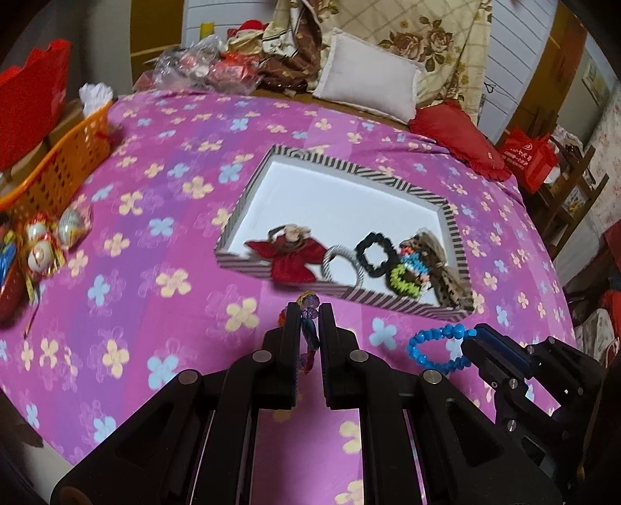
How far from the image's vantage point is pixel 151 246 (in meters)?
0.26

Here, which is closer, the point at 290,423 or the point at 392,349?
the point at 290,423

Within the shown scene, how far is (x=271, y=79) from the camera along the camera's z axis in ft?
2.25

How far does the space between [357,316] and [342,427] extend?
0.418 feet

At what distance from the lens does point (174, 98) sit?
0.53m

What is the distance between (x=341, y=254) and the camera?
30.6cm

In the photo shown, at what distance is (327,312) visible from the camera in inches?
4.40

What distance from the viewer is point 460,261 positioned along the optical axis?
1.017 feet

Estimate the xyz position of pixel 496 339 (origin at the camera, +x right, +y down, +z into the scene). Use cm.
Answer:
(12.5, 5.6, 11.4)

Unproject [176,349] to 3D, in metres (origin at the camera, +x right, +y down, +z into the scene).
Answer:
(-0.134, 0.097, 0.204)

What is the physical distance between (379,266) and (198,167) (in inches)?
13.05

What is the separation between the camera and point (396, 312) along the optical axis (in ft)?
0.91

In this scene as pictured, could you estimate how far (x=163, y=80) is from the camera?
1.677 feet

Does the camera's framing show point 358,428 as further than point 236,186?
No

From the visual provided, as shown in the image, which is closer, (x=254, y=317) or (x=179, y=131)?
(x=254, y=317)

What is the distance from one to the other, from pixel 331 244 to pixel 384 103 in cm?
73.5

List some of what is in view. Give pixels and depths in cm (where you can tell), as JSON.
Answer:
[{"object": "orange basket", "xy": [58, 167]}, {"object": "red cushion", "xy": [450, 138], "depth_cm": 64.0}, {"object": "black scrunchie", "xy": [375, 255], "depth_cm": 31.9}, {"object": "pink flowered cloth", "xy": [163, 163], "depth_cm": 35.5}, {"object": "white pillow", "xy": [369, 91], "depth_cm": 71.5}, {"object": "red bow", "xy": [289, 258], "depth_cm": 23.1}]

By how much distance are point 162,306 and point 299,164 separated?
306 mm
